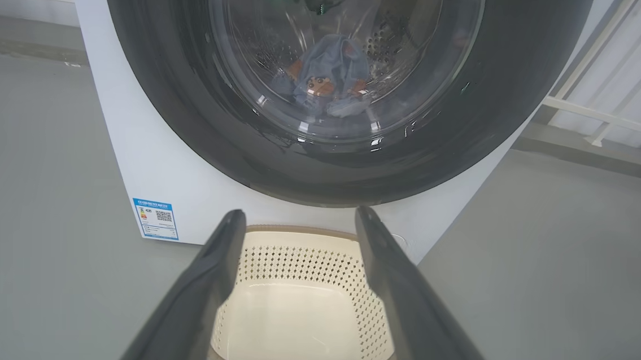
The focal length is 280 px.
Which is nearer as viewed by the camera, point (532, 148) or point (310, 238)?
point (310, 238)

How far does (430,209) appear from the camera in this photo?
18.73 inches

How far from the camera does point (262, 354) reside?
0.439m

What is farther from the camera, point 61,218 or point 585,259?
point 585,259

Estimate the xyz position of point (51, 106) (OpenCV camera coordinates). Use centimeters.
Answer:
(-74.8, -20.3, 69.3)

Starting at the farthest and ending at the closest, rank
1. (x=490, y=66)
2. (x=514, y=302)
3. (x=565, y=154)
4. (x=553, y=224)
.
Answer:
(x=565, y=154)
(x=553, y=224)
(x=514, y=302)
(x=490, y=66)

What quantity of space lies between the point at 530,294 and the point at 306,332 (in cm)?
48.9

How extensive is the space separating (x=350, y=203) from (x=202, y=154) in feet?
0.689

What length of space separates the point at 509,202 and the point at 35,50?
5.033ft

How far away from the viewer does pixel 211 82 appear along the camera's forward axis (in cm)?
29.5

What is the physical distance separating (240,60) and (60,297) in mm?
469

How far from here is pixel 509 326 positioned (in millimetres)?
539

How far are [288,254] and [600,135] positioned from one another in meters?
1.422

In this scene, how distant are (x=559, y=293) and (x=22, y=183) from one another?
1192 mm

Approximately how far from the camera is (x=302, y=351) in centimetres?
45.5

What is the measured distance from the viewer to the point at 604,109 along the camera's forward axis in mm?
1081

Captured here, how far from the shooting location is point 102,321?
0.403 metres

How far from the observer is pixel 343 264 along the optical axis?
0.511 m

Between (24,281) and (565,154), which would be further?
(565,154)

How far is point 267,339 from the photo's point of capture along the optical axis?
0.457 metres

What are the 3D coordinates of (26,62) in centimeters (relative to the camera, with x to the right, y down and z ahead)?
(-95.7, -37.9, 78.5)

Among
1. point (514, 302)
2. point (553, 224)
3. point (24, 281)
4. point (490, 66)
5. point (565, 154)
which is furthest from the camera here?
point (565, 154)

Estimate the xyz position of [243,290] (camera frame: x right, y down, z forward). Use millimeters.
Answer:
(-138, 201, 500)
